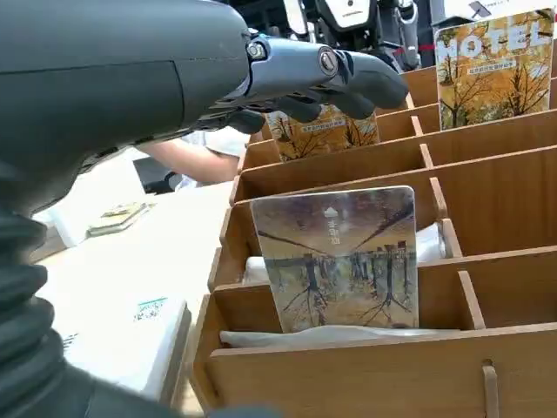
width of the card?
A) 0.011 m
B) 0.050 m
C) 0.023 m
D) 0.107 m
B)
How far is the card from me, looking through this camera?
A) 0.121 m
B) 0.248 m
A)
